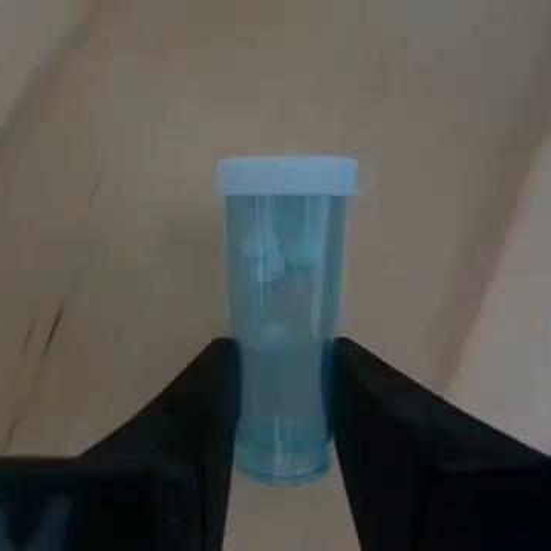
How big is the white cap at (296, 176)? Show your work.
Actual size ≈ 2.5 cm
Opposite edges: (218, 176), (355, 176)
Apparent size = 355 − 218 = 137 px
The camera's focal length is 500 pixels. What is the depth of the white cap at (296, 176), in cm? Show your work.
Distance = focal length × actual size ÷ apparent size = 500 × 2.5 ÷ 137 = 9.1 cm
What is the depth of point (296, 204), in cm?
8.9
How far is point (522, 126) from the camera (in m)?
0.17
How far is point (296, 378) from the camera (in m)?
0.10
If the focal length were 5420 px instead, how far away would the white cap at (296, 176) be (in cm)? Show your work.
Distance = focal length × actual size ÷ apparent size = 5420 × 2.5 ÷ 137 = 98.9 cm
